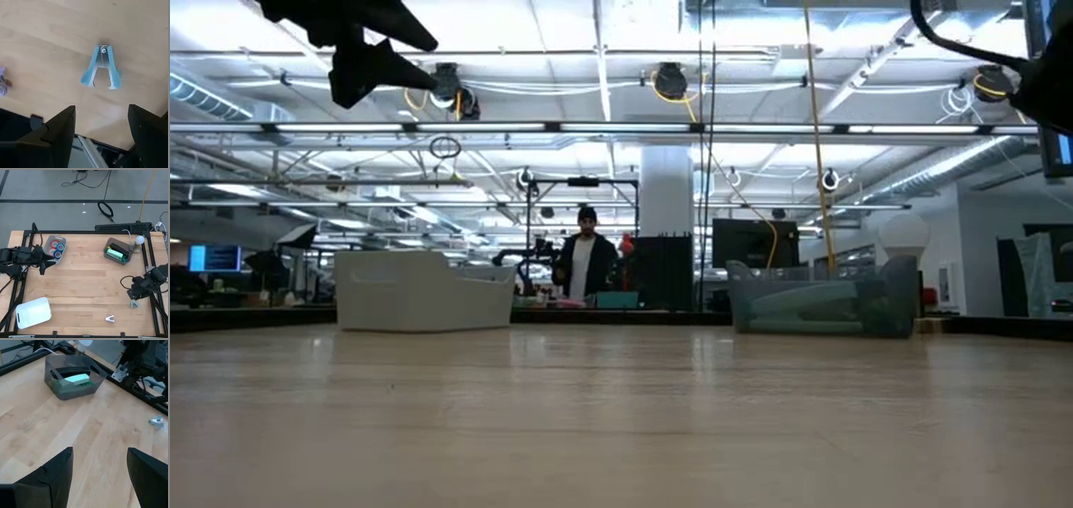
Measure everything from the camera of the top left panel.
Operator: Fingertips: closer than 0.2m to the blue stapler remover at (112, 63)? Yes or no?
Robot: Yes.
